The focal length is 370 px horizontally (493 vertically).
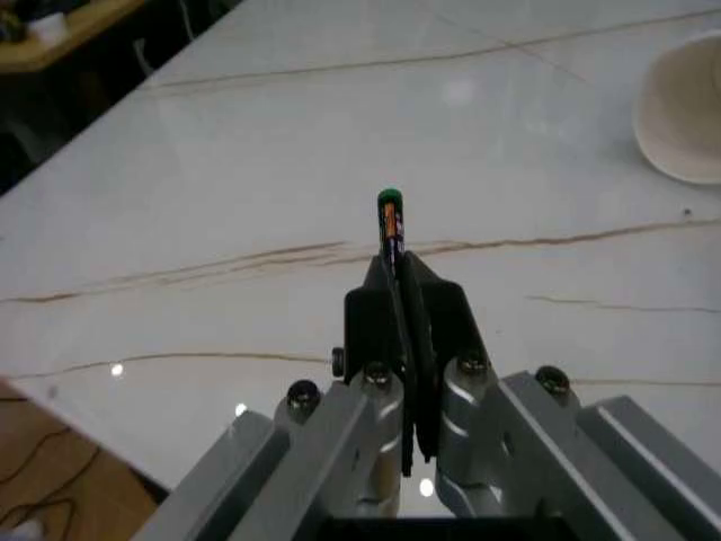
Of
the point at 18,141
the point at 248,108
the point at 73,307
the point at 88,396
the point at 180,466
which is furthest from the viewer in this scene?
the point at 18,141

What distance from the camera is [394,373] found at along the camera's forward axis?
0.094 m

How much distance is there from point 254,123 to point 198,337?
26.0 cm

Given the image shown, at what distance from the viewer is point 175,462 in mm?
222

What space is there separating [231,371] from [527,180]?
10.12 inches

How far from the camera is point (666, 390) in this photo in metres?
0.187

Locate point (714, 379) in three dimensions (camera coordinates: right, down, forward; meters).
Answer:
(0.185, 0.042, 0.185)

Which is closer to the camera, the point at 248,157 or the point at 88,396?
the point at 88,396

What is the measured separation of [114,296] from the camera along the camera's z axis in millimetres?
326

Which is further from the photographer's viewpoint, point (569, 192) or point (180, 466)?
point (569, 192)

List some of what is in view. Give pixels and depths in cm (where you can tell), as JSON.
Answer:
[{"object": "white blue-rimmed paper cup", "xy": [684, 111], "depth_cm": 26.3}, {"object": "small tube", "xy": [390, 221]}]

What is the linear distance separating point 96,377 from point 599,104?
467 mm

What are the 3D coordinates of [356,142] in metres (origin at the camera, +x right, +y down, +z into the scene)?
(0.000, -0.103, 0.388)

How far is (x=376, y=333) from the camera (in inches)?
4.01

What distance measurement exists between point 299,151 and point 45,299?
10.58 inches

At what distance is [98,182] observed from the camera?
1.524 feet

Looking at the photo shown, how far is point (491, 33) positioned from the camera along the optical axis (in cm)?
47.4

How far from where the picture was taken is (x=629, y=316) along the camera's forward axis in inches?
8.42
